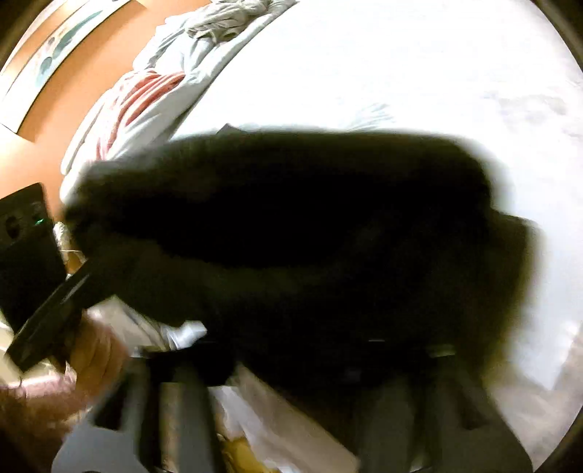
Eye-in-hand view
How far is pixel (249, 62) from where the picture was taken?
0.496 m from the camera.

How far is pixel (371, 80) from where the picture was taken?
0.190 m from the camera.

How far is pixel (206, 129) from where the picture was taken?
0.413 m from the camera.

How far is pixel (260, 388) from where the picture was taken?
0.144 m from the camera.

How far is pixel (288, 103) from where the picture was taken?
0.259 m from the camera.

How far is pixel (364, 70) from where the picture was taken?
0.204 m from the camera.

